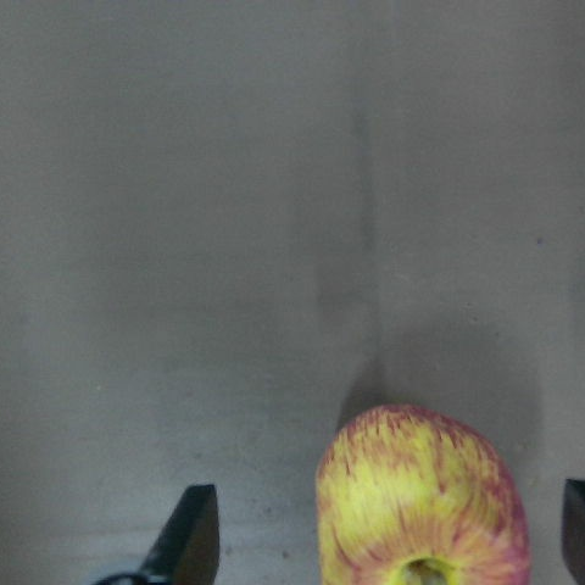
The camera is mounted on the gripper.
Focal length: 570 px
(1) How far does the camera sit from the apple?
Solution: 15.0cm
